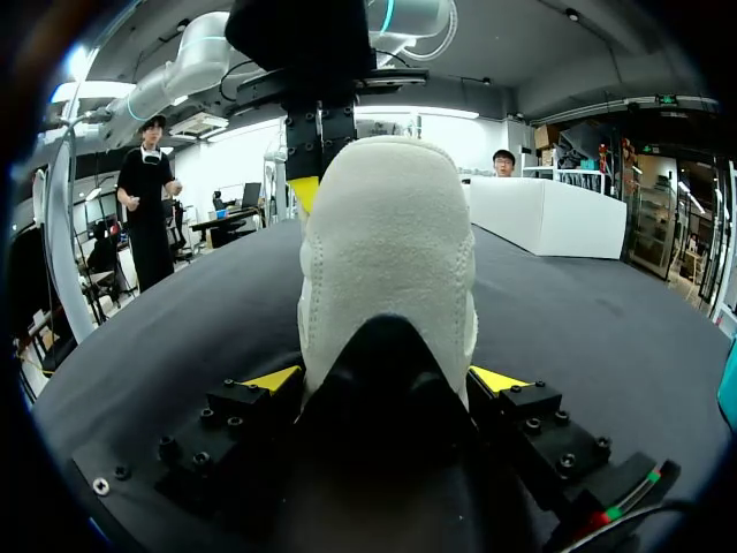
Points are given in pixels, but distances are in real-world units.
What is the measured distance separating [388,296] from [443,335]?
0.076 feet

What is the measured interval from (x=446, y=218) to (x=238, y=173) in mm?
5739

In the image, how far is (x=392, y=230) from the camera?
0.08m

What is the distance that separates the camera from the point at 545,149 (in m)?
3.42

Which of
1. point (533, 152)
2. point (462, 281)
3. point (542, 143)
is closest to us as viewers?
point (462, 281)

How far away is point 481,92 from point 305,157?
5426 mm

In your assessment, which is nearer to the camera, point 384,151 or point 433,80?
point 384,151

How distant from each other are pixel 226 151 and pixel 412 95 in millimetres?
4189

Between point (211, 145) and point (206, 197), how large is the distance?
4.252ft

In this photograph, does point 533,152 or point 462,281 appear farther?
point 533,152

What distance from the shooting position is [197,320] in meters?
0.19

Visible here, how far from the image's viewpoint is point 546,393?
0.07m

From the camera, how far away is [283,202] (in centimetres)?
195.6

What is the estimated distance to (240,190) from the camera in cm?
431.9

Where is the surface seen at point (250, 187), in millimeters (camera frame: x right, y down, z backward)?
(-1233, -880, -1838)

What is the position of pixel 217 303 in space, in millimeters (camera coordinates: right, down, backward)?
(-188, 22, -223)

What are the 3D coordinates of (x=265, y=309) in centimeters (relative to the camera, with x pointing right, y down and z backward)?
(-11.7, 2.5, -21.4)

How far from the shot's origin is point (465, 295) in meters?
0.08

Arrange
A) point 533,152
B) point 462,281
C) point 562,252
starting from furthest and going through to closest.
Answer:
1. point 533,152
2. point 562,252
3. point 462,281

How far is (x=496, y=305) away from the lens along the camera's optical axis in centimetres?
21.7

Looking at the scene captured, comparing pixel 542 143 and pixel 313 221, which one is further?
pixel 542 143

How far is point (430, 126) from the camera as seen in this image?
4.01 metres

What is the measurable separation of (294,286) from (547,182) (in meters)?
0.43
